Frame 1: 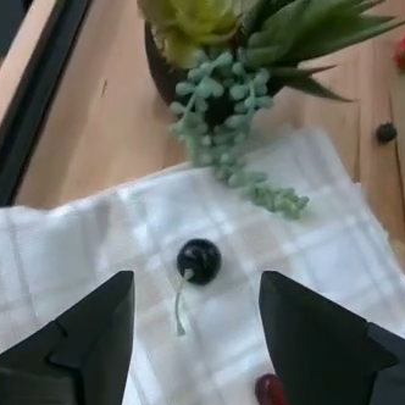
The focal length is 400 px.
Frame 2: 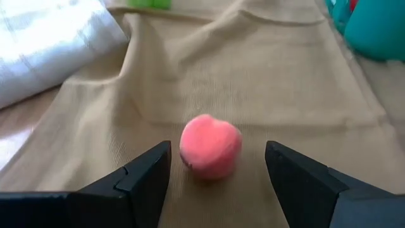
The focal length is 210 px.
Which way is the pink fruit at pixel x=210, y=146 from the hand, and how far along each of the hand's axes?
Left 0.7 centimeters, then up 0.9 centimeters, then back 1.1 centimeters
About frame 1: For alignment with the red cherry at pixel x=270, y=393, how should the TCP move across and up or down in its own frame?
Right 4.1 centimeters, then down 9.3 centimeters
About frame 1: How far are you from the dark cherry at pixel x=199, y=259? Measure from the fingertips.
Around 10.1 centimeters
